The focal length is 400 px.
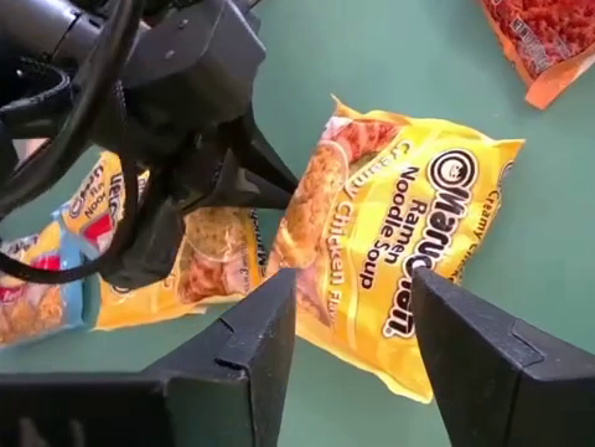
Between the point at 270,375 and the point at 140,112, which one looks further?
the point at 140,112

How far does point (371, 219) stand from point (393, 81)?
0.12 m

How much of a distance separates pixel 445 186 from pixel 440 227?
21 millimetres

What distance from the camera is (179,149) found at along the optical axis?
0.22 metres

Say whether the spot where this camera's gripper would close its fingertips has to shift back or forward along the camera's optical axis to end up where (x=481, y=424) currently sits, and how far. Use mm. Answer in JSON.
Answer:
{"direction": "back", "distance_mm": 37}

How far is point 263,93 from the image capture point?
33.7 centimetres

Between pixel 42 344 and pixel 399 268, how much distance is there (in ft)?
1.27

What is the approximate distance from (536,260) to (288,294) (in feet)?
0.51

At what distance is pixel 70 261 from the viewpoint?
39.6 centimetres

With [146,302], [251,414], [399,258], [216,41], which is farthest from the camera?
[146,302]

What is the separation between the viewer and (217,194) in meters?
0.23

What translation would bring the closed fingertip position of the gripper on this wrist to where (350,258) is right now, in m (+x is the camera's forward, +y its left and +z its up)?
(0.098, -0.009, 0.000)

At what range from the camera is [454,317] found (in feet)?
0.26

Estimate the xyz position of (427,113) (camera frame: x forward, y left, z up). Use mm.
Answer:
(247, -81, 68)

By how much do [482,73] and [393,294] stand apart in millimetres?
145

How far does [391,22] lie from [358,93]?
5.7 cm

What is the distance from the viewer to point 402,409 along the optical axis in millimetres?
206

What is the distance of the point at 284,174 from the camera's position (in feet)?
0.90

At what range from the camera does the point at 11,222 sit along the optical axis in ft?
1.68

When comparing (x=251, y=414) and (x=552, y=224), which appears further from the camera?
(x=552, y=224)

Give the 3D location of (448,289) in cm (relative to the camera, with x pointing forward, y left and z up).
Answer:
(8.9, -3.4, -1.5)

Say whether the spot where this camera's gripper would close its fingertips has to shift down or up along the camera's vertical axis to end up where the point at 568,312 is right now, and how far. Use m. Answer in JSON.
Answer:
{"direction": "down", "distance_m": 0.023}

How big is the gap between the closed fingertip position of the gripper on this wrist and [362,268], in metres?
0.10

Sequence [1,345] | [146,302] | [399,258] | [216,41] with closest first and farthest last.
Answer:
1. [216,41]
2. [399,258]
3. [146,302]
4. [1,345]

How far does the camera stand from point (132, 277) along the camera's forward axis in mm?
190

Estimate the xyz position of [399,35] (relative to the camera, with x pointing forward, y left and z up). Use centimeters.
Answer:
(27.6, -7.1, 13.1)

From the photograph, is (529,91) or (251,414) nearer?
(251,414)
